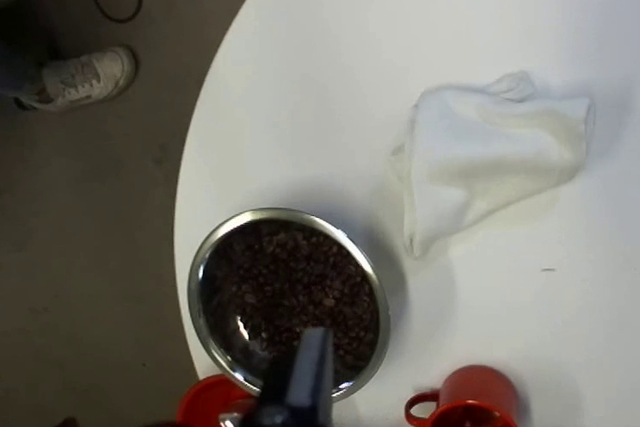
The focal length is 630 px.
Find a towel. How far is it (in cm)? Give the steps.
Position in the image: (491, 145)
Edges: (402, 184), (571, 98)
Apparent size = sqrt((571 - 402)**2 + (184 - 98)**2) = 190 px
Physical size ~ 15.5 cm
Distance from the camera = focal length * physical size / apparent size = 630 * 15.5 / 190 = 51.4 cm
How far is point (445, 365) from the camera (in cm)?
66.4
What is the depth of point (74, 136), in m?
1.590
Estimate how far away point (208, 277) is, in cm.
63.0
